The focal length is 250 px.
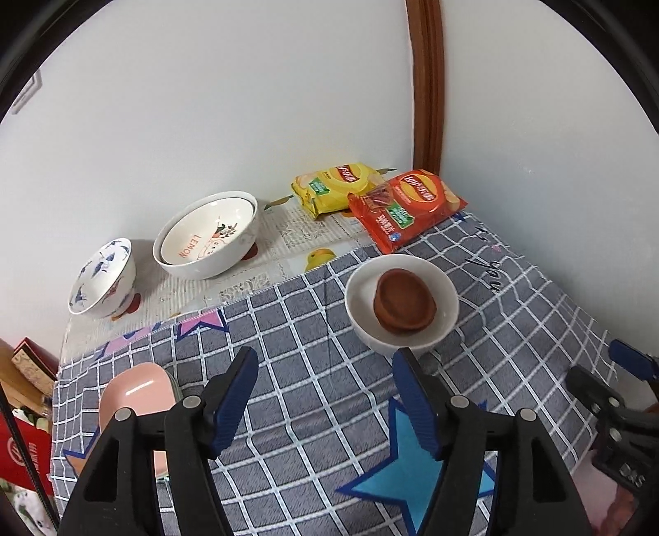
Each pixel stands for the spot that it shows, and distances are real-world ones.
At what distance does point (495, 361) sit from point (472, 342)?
0.127 feet

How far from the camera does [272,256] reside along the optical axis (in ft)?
1.307

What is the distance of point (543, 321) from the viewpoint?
0.256 m

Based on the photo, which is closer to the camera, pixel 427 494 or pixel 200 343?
pixel 427 494

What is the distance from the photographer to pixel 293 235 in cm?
42.6

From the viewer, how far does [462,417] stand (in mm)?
63

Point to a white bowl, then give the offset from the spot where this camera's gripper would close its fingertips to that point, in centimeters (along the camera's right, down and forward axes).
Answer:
(440, 325), offset (11.9, 0.5, 11.1)

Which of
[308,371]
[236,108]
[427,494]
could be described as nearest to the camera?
[427,494]

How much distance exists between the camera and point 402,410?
0.758ft

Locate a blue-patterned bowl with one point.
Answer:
[103,280]

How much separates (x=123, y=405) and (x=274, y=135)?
0.522m

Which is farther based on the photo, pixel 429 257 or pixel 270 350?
pixel 429 257

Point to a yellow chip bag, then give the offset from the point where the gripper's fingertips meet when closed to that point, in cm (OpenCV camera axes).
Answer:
(338, 188), offset (2.3, -21.1, 29.8)

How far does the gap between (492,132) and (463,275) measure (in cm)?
34.1

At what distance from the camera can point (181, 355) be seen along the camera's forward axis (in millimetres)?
292

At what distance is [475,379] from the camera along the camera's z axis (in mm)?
235

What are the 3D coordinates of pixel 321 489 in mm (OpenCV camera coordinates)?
(-4, 194, 187)

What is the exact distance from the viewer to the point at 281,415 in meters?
0.241

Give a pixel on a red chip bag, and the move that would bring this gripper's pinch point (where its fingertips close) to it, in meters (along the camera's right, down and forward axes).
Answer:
[407, 205], offset (0.126, -0.160, 0.233)

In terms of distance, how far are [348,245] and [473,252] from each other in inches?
7.95

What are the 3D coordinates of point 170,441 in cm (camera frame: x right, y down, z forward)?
(-4.5, 4.4, 5.3)
